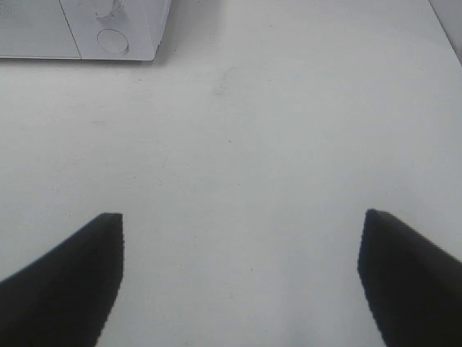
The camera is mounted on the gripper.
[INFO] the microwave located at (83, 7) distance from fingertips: 16 inches
